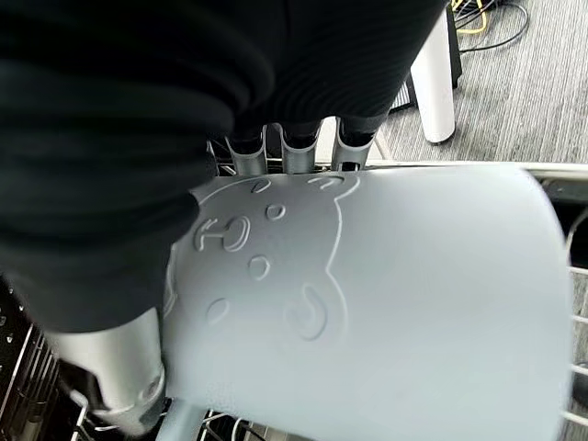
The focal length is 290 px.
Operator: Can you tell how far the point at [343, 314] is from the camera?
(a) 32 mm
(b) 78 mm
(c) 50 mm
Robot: b
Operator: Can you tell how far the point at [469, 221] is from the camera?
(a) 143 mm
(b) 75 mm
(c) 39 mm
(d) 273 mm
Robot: b
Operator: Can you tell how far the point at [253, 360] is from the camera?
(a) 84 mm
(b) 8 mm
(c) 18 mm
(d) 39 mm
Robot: a
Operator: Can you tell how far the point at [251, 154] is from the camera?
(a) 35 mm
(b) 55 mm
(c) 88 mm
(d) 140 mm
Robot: d
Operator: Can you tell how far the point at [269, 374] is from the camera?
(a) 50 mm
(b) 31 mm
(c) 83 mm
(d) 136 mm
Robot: c
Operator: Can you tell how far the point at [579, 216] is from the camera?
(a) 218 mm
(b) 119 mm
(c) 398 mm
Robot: b
